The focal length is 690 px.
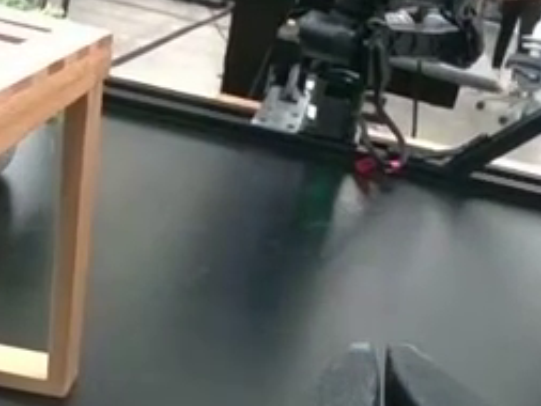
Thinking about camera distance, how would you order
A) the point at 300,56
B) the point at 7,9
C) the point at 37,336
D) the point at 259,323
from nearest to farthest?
the point at 7,9 < the point at 37,336 < the point at 259,323 < the point at 300,56

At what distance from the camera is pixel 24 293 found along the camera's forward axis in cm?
41.3

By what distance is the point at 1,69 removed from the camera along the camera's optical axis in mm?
204

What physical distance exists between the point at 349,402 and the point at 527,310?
1.552 ft

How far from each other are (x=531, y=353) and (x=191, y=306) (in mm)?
230

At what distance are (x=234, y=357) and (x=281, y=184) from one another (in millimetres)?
287

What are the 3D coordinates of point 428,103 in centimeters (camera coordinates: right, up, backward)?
(27.0, 16.8, -117.9)

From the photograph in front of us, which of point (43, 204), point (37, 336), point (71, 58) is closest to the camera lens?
point (71, 58)

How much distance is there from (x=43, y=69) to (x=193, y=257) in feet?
0.94

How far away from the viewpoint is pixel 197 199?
0.59 meters

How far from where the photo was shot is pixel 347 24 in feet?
2.27

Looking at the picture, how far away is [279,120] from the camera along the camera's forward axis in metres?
0.78

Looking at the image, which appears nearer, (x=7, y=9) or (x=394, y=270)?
(x=7, y=9)

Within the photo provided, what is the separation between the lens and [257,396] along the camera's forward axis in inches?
14.32

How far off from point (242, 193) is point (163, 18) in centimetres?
368.5

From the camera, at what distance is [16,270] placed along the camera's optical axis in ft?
1.43

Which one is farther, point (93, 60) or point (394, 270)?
point (394, 270)

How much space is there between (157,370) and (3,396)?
0.08 m

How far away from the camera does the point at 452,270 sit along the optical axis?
555 mm

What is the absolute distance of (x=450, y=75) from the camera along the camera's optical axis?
1.14 metres

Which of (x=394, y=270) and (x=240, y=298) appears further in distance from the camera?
(x=394, y=270)

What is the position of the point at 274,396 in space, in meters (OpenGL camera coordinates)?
(0.002, -0.104, -0.366)

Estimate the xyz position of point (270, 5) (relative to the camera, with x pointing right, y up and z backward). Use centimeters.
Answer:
(0.2, 31.9, -115.4)
